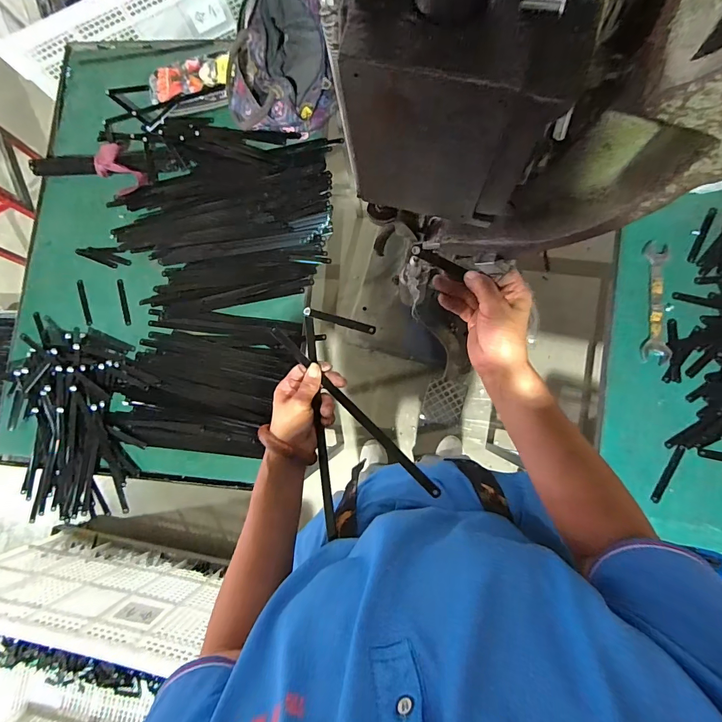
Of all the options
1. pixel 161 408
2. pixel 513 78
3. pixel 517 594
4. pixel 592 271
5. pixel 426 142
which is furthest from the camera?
pixel 592 271

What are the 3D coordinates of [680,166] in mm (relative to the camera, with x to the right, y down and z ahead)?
(140, -85, 168)

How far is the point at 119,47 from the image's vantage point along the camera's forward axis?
898 millimetres

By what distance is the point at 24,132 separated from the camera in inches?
73.04

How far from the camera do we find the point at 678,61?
132mm

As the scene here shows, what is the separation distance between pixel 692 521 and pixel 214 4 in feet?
6.01

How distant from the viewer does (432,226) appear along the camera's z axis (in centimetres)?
38.8

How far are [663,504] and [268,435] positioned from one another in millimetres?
619

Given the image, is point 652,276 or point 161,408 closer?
point 652,276

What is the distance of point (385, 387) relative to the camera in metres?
1.54

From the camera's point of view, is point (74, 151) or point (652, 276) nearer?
point (652, 276)

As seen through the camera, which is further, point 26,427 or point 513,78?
point 26,427

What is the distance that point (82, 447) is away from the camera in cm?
77.4

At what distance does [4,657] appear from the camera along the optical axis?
130.6 centimetres

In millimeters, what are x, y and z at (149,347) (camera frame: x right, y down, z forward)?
(-444, -28, 806)

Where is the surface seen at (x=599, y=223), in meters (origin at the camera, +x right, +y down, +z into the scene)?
(0.136, -0.078, 0.218)

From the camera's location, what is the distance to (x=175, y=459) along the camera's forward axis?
741mm

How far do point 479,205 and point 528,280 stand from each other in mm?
1488

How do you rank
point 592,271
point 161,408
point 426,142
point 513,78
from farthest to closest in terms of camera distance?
point 592,271 > point 161,408 > point 426,142 > point 513,78

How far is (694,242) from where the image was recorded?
0.64 m

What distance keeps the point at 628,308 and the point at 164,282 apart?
885 mm

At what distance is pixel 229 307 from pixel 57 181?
489 millimetres

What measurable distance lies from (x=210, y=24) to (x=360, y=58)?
157.7cm
